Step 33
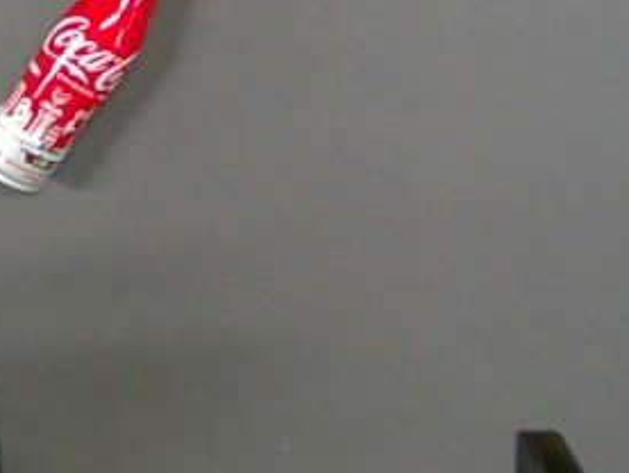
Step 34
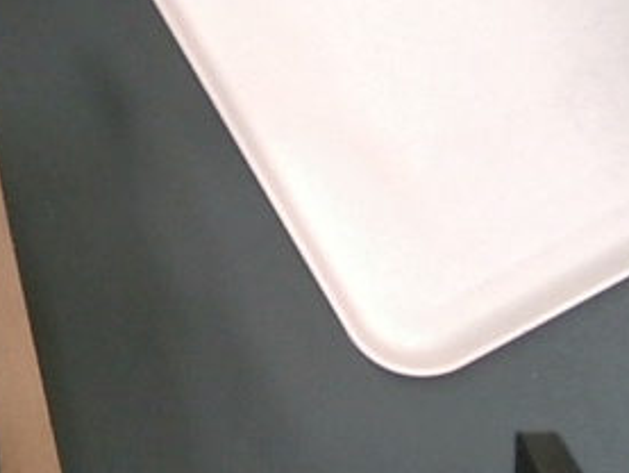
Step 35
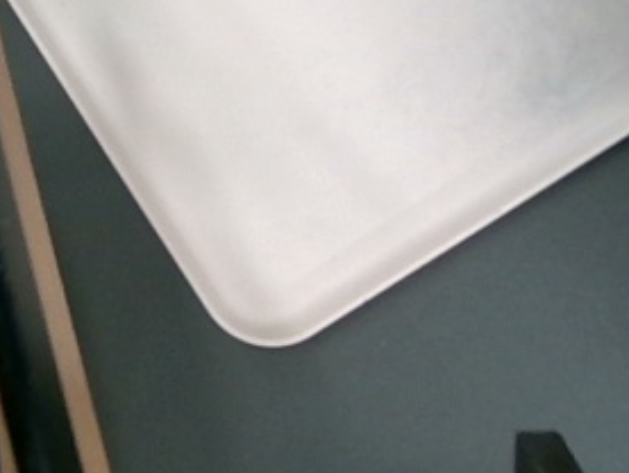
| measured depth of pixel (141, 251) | 42.0 centimeters |
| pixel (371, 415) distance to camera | 42.2 centimeters |
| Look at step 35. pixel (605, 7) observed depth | 38.4 centimeters |
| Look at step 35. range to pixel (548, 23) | 38.7 centimeters |
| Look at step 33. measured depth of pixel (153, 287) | 61.5 centimeters |
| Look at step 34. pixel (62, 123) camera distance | 38.1 centimeters |
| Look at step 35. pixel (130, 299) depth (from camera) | 42.4 centimeters |
